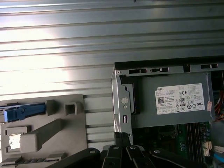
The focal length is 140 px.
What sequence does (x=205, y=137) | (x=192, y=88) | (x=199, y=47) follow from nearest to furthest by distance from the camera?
(x=192, y=88) → (x=205, y=137) → (x=199, y=47)

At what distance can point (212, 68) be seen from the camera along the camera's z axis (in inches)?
8.34

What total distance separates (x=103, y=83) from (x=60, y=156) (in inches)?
8.28

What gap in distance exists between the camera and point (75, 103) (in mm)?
325

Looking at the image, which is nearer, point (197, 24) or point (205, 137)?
point (205, 137)

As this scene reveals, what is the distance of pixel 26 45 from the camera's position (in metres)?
0.373

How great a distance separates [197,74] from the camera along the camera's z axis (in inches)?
8.64

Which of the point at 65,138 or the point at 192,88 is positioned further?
the point at 65,138

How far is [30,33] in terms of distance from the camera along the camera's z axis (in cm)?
37.5

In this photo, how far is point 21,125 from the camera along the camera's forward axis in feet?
1.159

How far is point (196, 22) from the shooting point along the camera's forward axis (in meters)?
0.390

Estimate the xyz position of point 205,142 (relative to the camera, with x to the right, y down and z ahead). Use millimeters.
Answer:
(238, 144, 349)

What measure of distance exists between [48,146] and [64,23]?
1.084 ft

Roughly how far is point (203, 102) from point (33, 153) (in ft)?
1.312

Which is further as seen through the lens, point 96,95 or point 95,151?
point 96,95

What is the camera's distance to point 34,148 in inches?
8.60

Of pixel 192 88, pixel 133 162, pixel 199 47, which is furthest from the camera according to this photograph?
pixel 199 47

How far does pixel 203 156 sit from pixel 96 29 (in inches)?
17.33

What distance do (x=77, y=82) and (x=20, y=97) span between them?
15.6 cm

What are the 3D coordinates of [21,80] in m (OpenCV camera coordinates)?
(-0.244, -0.013, 0.368)

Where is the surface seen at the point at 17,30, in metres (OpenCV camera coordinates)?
(-0.259, -0.153, 0.374)

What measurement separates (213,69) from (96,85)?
0.842ft

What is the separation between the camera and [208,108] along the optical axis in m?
0.218
